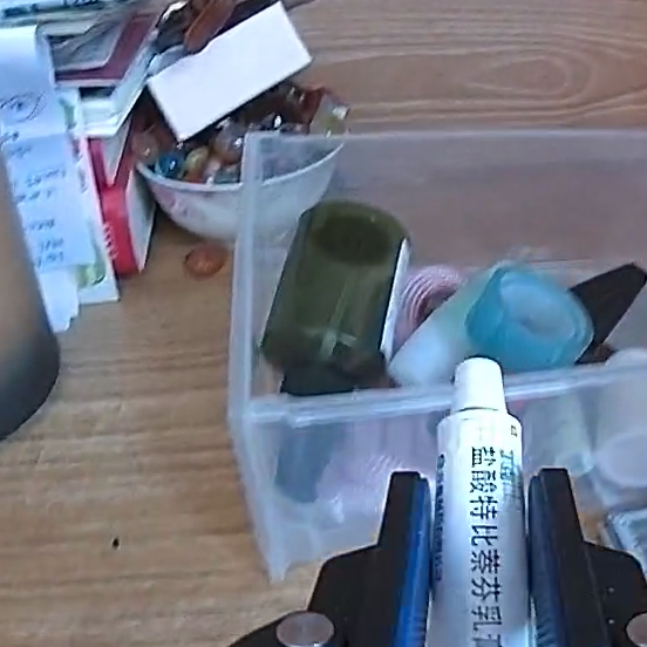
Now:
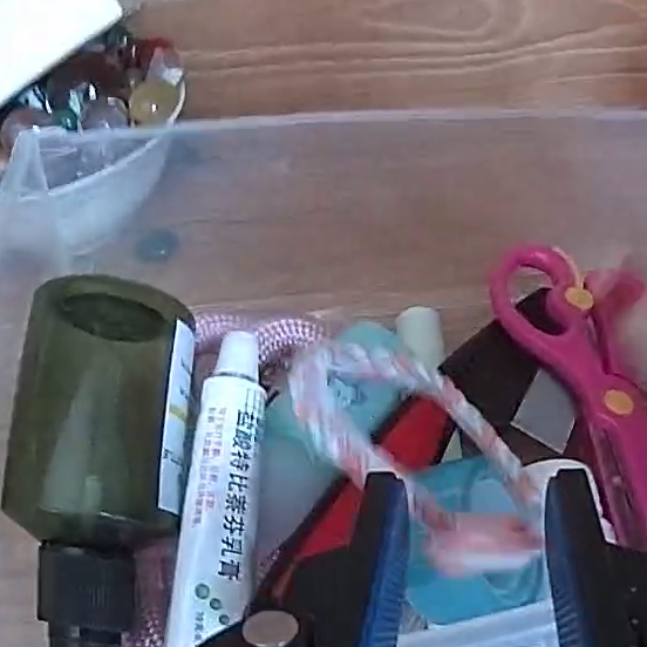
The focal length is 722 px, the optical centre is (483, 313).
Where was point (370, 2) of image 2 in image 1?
[476, 68]
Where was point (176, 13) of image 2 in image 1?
[332, 72]
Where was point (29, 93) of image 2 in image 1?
[226, 121]
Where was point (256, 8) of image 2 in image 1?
[390, 71]
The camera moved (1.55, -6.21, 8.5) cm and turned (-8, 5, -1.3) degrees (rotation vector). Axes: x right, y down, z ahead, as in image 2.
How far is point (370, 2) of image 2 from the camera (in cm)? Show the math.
In image 1: (476, 68)
Lens distortion: too large to triangulate
Depth by eye ~ 30.2 cm
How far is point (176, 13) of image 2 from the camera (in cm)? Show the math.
In image 1: (332, 72)
Lens distortion: too large to triangulate
Depth by eye ~ 27.2 cm
